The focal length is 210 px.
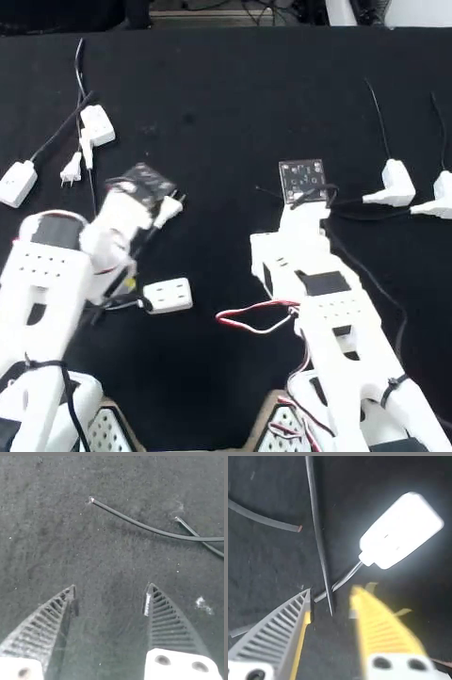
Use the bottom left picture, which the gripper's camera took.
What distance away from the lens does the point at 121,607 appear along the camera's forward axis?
15.2 centimetres

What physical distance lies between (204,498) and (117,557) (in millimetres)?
79

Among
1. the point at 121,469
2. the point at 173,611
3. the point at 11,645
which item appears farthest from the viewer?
the point at 121,469

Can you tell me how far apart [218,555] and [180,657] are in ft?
0.338

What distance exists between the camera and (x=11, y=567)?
15.9 centimetres

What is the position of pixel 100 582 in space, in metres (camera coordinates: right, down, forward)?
(-0.008, 0.011, 0.156)

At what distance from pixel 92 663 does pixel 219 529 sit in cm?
13.2

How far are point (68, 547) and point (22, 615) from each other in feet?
0.199

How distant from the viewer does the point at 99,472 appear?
0.562ft

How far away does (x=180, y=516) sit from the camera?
163mm

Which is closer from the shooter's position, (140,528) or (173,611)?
(173,611)

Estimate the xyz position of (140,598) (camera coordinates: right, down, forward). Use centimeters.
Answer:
(2.0, 2.2, 15.3)

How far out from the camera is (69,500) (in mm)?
168

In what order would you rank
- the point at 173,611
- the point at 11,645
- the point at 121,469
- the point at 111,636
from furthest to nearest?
the point at 121,469 → the point at 111,636 → the point at 173,611 → the point at 11,645

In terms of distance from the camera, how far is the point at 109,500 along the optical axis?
0.167 meters

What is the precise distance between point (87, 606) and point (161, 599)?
0.060 meters

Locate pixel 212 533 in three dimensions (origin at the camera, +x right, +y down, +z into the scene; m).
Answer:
(0.073, -0.025, 0.161)

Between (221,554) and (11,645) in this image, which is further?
(221,554)

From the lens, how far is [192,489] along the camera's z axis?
0.167 meters

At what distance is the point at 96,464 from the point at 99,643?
0.457 feet

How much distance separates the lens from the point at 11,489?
17.0 cm

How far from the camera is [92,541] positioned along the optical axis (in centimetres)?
16.2

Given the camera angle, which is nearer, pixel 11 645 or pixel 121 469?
pixel 11 645
